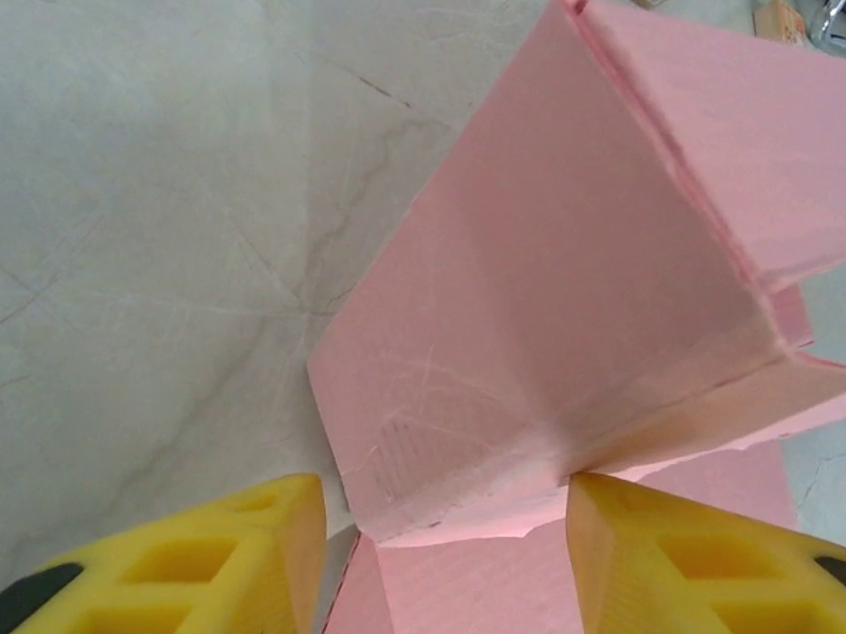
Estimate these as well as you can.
- does the tool need to go right to center on the paper box located at column 568, row 312
- Yes.
